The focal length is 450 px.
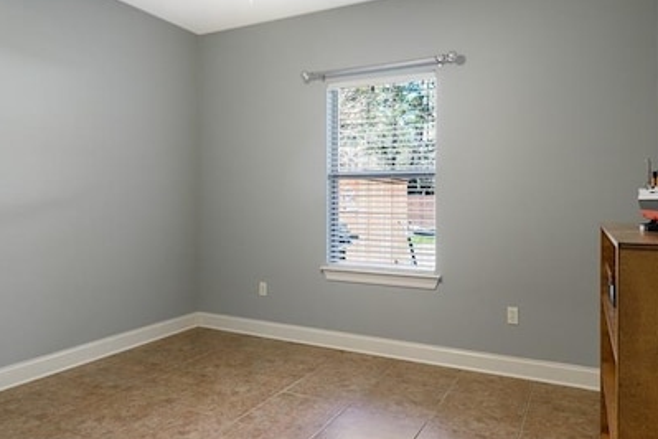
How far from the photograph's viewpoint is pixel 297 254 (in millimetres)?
3795

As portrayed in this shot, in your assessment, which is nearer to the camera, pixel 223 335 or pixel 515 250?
pixel 515 250

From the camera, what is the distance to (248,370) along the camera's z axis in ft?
10.5

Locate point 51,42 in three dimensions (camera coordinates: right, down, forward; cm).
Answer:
(-186, -121, 312)

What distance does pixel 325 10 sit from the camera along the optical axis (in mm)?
3572

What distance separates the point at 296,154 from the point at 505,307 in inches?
78.7

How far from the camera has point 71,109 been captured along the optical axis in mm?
3255

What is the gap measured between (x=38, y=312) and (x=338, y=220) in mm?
2157

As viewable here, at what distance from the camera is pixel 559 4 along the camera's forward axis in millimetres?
2746

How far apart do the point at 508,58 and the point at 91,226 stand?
3.19 m

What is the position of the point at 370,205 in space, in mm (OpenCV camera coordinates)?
(333, -117, 3532)

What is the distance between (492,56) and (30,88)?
3.05m

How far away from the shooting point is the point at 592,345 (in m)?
2.75

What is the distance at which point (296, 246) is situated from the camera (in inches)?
150

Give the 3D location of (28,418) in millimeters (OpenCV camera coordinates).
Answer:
(-1603, 1061, 2570)

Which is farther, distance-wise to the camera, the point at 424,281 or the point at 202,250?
the point at 202,250

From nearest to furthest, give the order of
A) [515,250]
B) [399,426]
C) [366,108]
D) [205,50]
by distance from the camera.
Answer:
[399,426], [515,250], [366,108], [205,50]

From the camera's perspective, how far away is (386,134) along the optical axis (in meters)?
3.44

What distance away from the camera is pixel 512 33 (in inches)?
114

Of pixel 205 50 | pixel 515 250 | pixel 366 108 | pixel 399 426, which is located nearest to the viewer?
pixel 399 426

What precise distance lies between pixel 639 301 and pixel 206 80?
394 centimetres

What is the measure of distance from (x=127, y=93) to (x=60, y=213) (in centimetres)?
107

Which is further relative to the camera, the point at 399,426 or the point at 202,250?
the point at 202,250
